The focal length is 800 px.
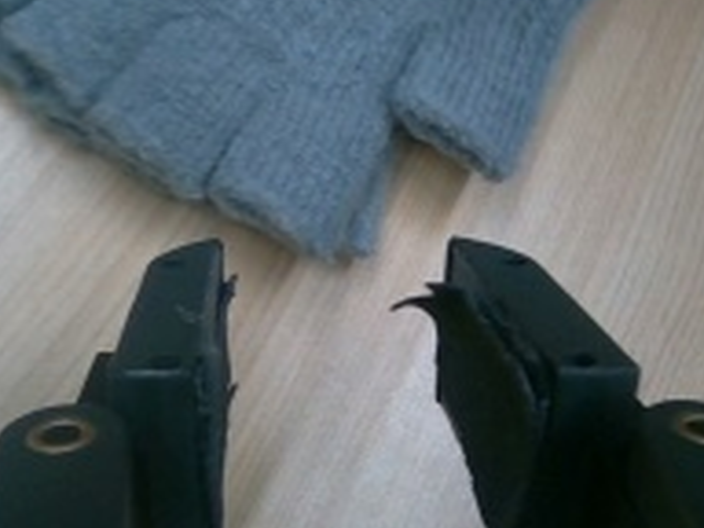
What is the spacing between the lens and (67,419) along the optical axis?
7.4 cm

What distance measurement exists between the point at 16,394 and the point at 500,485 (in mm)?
86

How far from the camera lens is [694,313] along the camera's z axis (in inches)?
7.05

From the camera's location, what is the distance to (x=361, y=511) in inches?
5.60

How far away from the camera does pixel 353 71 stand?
0.544 ft

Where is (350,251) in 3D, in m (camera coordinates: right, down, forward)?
(-0.001, -0.002, 0.155)

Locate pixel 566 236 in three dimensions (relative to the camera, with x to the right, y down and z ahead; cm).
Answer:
(4.5, -0.6, 17.6)

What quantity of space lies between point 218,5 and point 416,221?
59 millimetres

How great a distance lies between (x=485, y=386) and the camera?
9.1cm

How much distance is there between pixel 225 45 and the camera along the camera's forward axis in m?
0.16

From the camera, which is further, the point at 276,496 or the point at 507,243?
the point at 507,243

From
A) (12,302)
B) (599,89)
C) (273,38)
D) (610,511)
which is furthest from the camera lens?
(599,89)

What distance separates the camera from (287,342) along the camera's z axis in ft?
0.49

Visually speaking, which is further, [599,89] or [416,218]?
[599,89]

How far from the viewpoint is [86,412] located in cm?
7.5

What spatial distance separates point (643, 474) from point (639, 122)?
13.5 cm

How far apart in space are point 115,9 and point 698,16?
5.63 inches

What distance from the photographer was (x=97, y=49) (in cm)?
14.9

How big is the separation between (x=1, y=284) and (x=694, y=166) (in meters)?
0.15

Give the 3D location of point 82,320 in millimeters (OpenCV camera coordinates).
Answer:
(-49, 10, 139)

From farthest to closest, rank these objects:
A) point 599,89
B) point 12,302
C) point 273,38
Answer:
point 599,89
point 273,38
point 12,302

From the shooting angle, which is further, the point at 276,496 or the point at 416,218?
the point at 416,218

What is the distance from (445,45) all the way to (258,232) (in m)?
0.06
